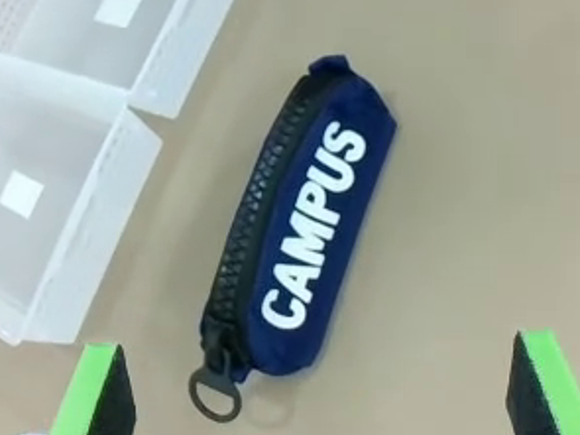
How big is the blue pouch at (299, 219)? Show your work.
True size ≈ 24.9 cm
Endpoints: (231, 420), (350, 69)
Size in pixels = √((350 - 231)² + (420 - 69)²) = 371 px
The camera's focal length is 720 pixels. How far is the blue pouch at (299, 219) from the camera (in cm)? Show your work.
Distance = focal length × true size / size in pixels = 720 × 24.9 / 371 = 48.3 cm
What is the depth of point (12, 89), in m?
0.699
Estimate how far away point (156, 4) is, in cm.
67.5
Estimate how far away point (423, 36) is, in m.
0.551
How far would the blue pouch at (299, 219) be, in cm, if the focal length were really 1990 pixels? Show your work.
Distance = focal length × true size / size in pixels = 1990 × 24.9 / 371 = 133.6 cm
